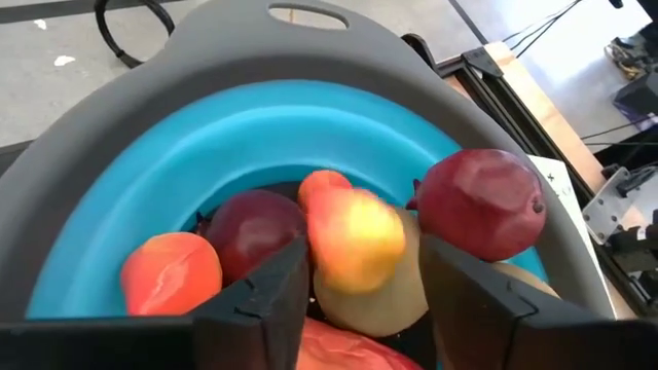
the spot at (371,280) depth estimate ... 106 millimeters
depth reading for the spot at (85,161) ... 87 millimeters
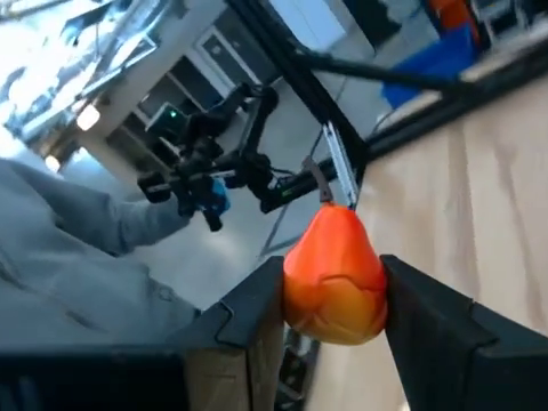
the spot at (475,187) depth estimate ... 434 millimeters
depth reading for the spot at (61,101) ... 4447 millimeters
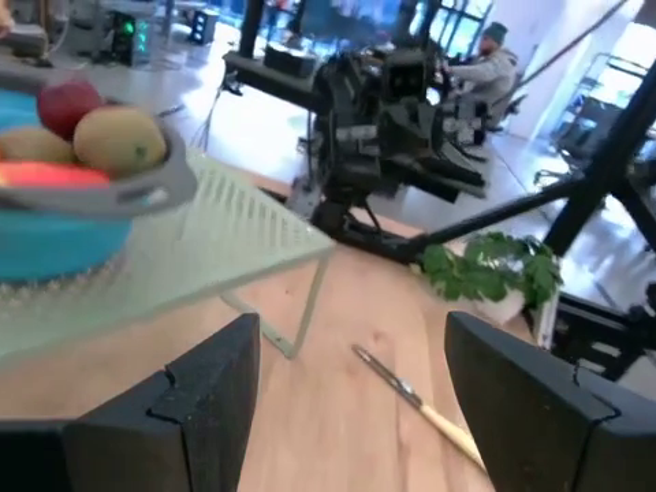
the spot at (637,48) depth estimate ... 4787 millimeters
depth reading for the spot at (197,364) ... 75 millimeters
